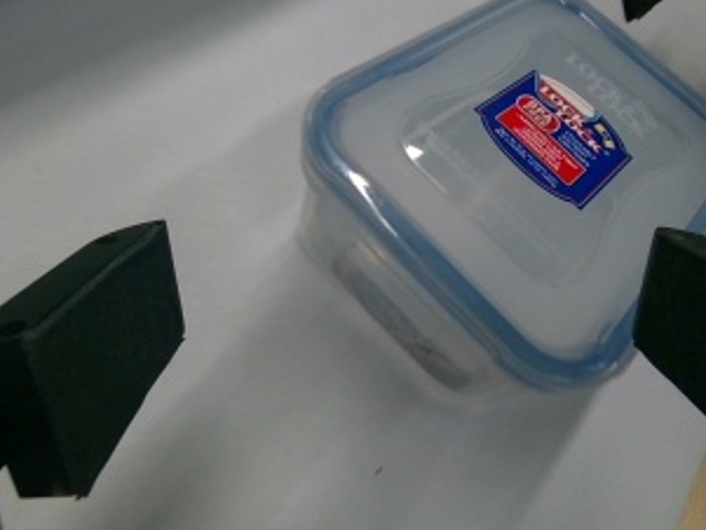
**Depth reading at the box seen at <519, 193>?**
About 0.119 metres.

